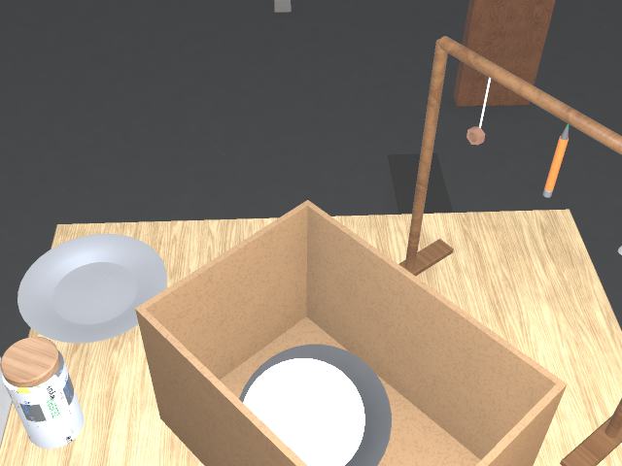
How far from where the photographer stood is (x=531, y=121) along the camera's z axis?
3.015 m

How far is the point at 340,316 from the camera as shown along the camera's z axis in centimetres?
104.6

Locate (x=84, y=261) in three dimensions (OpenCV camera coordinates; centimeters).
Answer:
(-34.8, 4.4, 119.1)

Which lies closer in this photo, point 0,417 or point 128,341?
point 128,341

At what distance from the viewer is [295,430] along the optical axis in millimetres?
947

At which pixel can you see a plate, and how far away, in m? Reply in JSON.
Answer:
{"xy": [90, 287], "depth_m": 1.155}

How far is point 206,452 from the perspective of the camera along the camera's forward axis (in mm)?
920

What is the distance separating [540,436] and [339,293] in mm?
312

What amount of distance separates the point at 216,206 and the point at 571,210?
1215mm

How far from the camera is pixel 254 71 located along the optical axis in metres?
3.247

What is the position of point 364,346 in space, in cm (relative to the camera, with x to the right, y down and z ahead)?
(7.2, 15.1, 103.7)

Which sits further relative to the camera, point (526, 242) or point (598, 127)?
point (526, 242)

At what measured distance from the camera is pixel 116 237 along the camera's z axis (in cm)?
121.1

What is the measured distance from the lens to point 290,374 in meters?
0.970

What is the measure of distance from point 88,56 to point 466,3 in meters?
1.759

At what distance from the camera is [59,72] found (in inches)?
127.00

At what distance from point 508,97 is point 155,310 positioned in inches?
97.35

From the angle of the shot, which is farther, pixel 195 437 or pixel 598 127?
pixel 195 437
